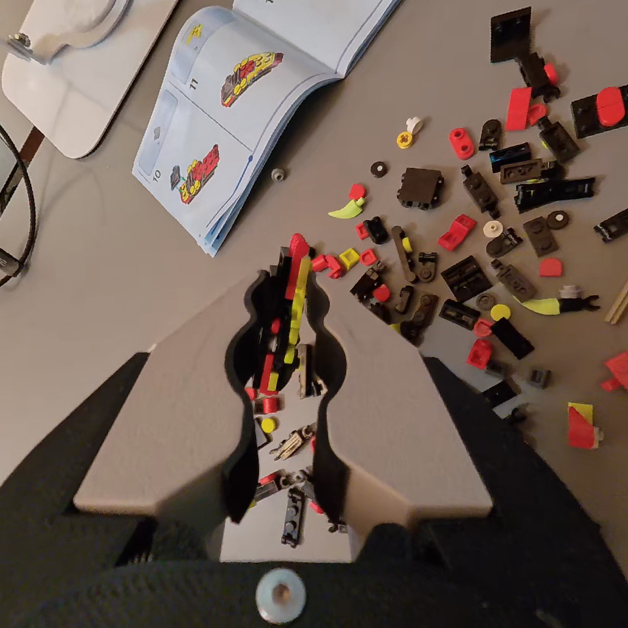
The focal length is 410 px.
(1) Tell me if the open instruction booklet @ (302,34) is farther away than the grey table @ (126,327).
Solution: No
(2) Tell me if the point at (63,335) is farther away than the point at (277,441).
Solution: Yes
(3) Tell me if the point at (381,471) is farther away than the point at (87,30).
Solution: No
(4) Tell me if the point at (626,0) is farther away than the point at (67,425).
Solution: Yes
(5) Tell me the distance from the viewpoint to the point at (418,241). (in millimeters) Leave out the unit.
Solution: 210
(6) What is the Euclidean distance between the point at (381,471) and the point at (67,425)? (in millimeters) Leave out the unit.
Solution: 57
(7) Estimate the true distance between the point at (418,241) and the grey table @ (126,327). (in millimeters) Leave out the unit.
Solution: 202
